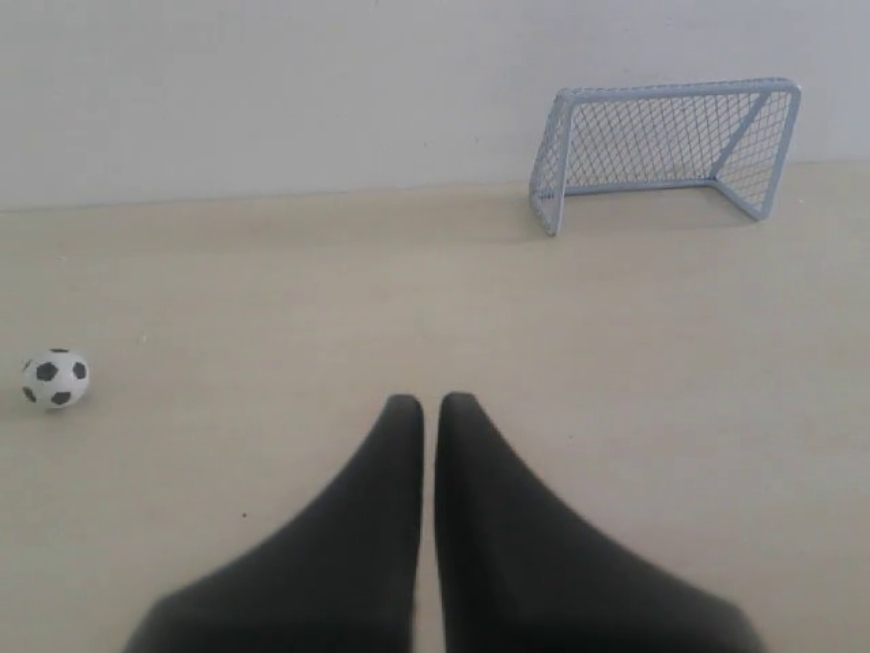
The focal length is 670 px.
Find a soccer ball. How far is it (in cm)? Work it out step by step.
Pixel: (55, 380)
Endpoints: (55, 348), (55, 408)
Apparent size = 408 − 348 = 60 px
True size ≈ 3.7 cm
Depth = focal length × true size ÷ apparent size = 670 × 3.7 ÷ 60 = 41.3 cm
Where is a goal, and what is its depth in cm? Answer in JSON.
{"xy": [666, 151], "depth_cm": 68.3}
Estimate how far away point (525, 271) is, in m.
0.55
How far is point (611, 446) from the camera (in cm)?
37.6
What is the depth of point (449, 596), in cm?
9.8
